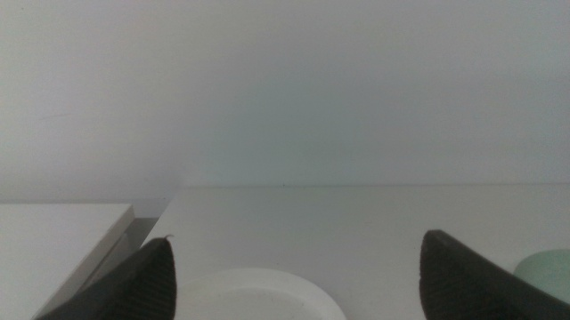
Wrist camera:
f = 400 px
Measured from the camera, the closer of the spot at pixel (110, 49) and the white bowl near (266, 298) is the white bowl near (266, 298).
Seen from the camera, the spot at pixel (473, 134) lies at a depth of 626 millimetres.
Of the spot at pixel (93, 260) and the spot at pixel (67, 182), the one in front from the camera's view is the spot at pixel (93, 260).
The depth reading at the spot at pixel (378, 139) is 633 millimetres.
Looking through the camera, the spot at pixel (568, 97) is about 602 millimetres away.
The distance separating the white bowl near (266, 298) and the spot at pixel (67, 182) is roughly 450 millimetres.
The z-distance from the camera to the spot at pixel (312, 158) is 647 millimetres.
